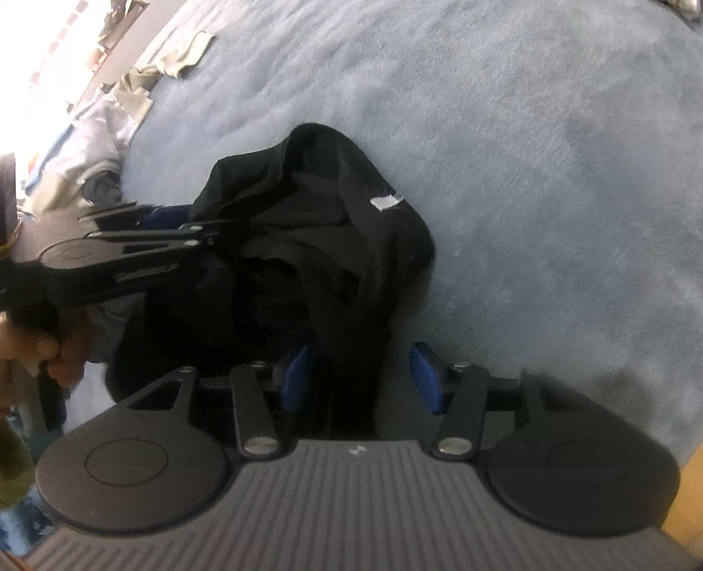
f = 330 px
Give me the direct distance from point (549, 56) to point (413, 194).
A) 4 centimeters
B) 6 centimeters
C) 13 centimeters
D) 9 centimeters
Answer: C) 13 centimeters
depth check: point (302, 231) vs point (330, 310), which is farther
A) point (330, 310)
B) point (302, 231)
Answer: B) point (302, 231)
Please compare point (396, 169) and point (195, 395) and say which is nearer to the camera.
A) point (396, 169)
B) point (195, 395)
Answer: B) point (195, 395)
Which has more distance from the camera: point (627, 367) or point (413, 194)?
A) point (627, 367)
B) point (413, 194)
Answer: B) point (413, 194)
